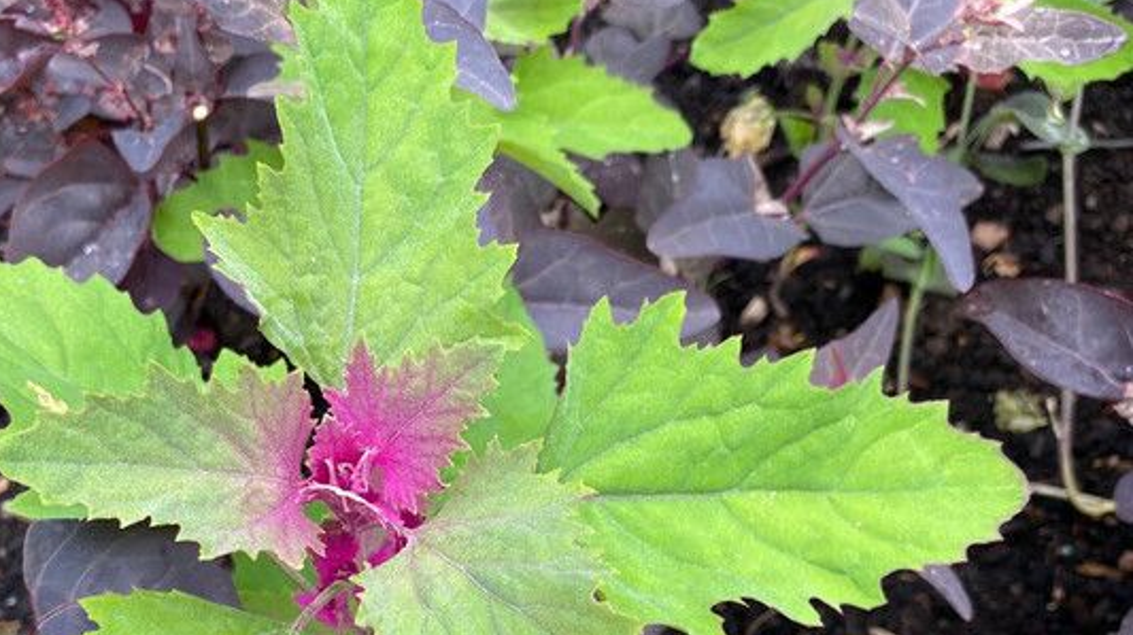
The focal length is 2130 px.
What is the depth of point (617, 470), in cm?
36.3
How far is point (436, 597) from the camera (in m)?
0.326
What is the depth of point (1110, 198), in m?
0.593
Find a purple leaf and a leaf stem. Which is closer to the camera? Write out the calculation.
Purple leaf: at (98, 574), depth ~ 37.8 cm
Leaf stem: at (1072, 279), depth ~ 57.1 cm
Compare the depths: 37.8 < 57.1
Closer to the camera: purple leaf
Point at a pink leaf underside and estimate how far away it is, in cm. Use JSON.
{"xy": [398, 425], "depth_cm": 34.2}
